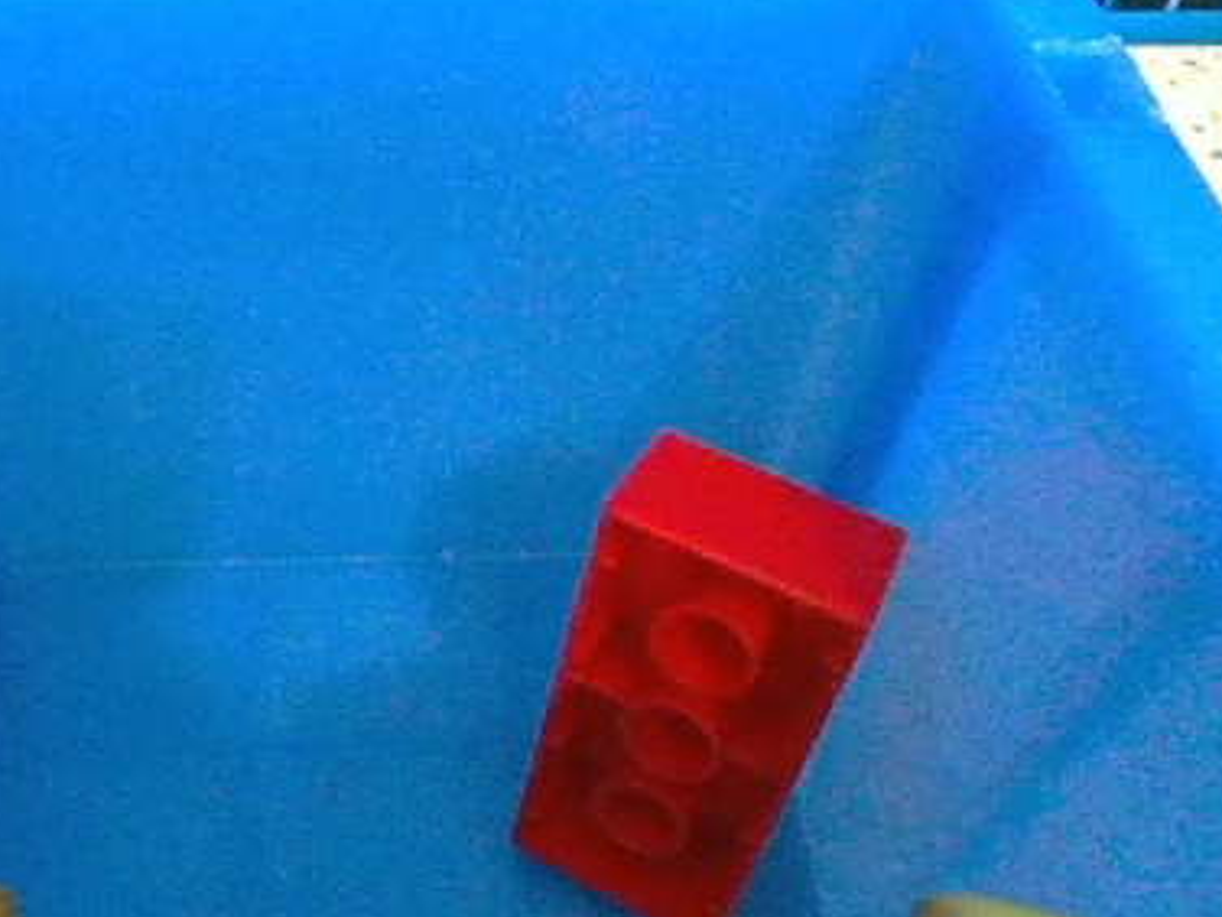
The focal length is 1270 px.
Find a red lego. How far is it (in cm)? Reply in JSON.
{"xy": [736, 583], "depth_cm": 13.0}
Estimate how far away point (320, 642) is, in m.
0.202
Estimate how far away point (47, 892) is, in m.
0.180
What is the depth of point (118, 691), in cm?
19.8
